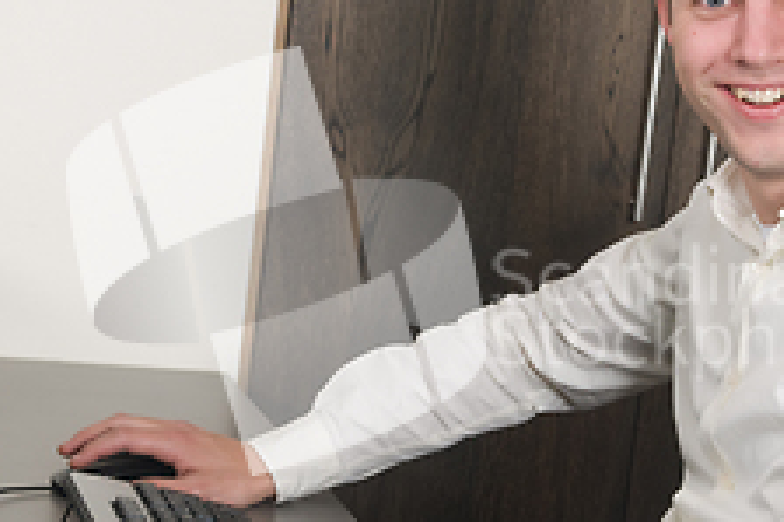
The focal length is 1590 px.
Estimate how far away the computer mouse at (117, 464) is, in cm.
156.6
